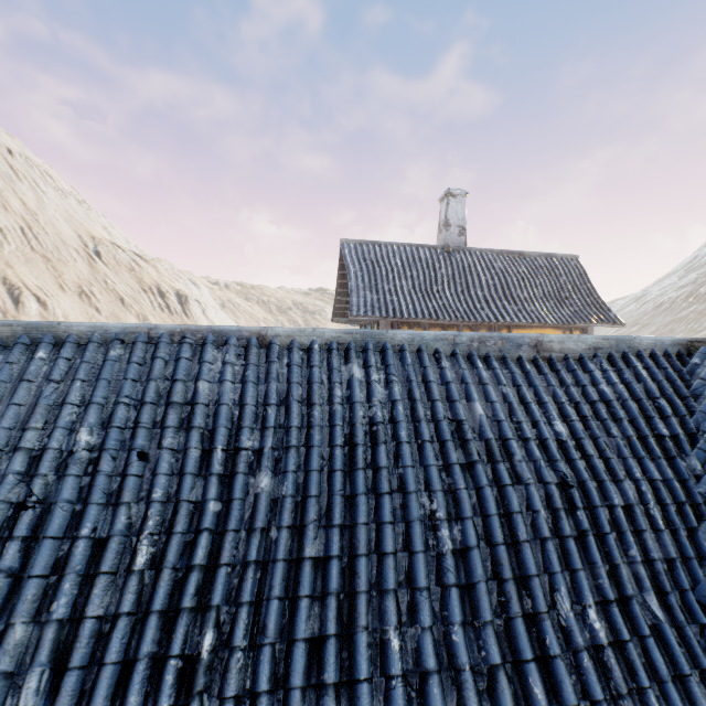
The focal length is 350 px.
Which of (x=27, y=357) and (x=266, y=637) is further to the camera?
(x=27, y=357)

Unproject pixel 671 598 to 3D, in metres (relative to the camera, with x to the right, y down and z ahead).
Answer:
(2.37, 1.83, 2.63)

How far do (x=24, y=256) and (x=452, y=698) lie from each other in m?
68.0

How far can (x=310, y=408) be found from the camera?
3.03 metres

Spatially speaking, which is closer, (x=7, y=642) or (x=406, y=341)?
(x=7, y=642)

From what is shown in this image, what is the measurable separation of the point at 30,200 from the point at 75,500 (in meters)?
82.8

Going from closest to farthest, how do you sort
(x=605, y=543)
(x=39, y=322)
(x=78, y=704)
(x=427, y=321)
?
1. (x=78, y=704)
2. (x=605, y=543)
3. (x=39, y=322)
4. (x=427, y=321)

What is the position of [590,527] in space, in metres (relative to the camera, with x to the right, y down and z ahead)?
(1.91, 1.40, 2.83)

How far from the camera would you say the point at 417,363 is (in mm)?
3506

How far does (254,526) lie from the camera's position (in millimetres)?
2479

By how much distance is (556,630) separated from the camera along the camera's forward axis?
2420 millimetres

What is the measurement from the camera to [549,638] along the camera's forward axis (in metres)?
2.34

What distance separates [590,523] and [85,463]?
3.90 meters

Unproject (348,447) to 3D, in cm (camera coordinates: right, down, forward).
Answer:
(-4, 78, 292)

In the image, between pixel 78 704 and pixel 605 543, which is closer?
pixel 78 704

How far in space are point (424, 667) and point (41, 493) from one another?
272 cm

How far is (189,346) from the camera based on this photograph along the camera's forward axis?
3166 mm

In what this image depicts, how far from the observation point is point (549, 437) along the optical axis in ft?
10.6

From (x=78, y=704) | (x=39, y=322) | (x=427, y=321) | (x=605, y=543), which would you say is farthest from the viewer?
(x=427, y=321)

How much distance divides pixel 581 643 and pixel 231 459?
273cm

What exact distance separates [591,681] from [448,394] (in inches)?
82.4

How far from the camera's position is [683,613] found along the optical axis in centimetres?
262

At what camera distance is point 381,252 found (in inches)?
527
